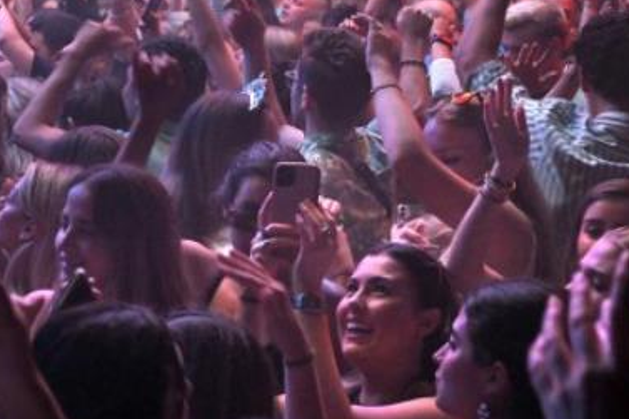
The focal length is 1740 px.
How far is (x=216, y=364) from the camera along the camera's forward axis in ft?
11.1

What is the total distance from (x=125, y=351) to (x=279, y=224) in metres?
1.13

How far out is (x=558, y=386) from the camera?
84.2 inches

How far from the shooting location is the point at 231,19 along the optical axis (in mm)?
6328

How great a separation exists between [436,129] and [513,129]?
79cm

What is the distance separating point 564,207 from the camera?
4.99 meters

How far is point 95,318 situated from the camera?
3.03 metres

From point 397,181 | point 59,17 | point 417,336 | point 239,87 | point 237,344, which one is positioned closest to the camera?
point 237,344

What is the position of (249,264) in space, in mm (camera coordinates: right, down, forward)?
(-128, 108, 3423)

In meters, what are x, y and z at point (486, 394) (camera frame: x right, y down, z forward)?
(0.34, 0.37, 3.46)

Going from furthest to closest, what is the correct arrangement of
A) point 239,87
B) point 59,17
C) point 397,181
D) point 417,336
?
point 59,17
point 239,87
point 397,181
point 417,336

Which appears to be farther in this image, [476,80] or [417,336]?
[476,80]

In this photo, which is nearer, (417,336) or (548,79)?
(417,336)

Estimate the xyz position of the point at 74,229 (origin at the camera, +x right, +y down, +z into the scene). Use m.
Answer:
(-0.59, 0.05, 4.31)

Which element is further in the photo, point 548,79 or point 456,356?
point 548,79

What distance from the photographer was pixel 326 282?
453cm

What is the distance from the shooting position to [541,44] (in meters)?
6.46

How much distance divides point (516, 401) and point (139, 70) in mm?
1977

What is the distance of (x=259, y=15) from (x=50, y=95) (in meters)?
0.86

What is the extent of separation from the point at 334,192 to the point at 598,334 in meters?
3.04

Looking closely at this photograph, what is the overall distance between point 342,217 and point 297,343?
172 centimetres

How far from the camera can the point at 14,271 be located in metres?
4.89

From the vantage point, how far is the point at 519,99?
205 inches
